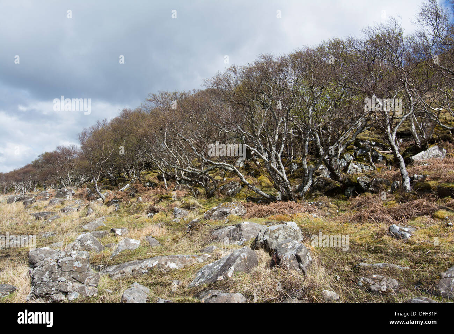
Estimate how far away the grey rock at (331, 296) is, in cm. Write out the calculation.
Opposite edges: (321, 295), (338, 295)
Actual size: about 30.4 cm
Size in the image = 338 - 321 = 17 px
Focal length: about 230 px
Distance = focal length * actual size / size in the image = 230 * 30.4 / 17 = 411.3 cm
